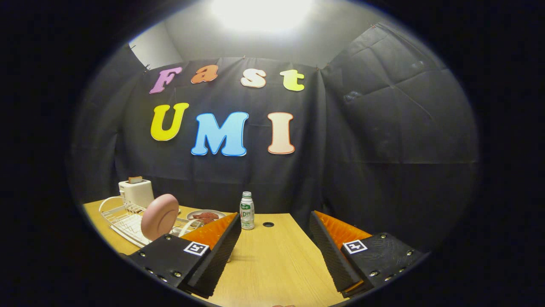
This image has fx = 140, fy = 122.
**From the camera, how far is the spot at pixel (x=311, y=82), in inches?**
around 35.8 inches

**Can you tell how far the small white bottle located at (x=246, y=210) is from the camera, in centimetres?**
around 50.4 centimetres

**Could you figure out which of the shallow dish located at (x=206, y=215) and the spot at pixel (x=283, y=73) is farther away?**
the spot at pixel (x=283, y=73)

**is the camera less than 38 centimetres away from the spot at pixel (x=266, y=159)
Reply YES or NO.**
NO

